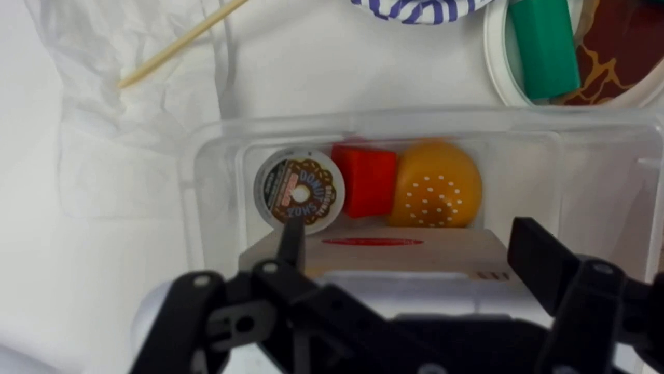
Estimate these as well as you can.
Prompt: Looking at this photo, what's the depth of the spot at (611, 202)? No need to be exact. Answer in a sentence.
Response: It's 280 mm away.

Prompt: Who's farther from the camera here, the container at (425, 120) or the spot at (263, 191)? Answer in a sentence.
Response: The container at (425, 120) is further.

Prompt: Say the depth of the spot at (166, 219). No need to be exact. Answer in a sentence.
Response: It's roughly 255 mm from the lens.

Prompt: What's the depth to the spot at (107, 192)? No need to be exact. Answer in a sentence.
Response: Its depth is about 240 mm.

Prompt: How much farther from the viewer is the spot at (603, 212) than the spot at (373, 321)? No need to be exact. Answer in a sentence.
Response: The gap is 195 mm.

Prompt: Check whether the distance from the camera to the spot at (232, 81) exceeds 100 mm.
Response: yes

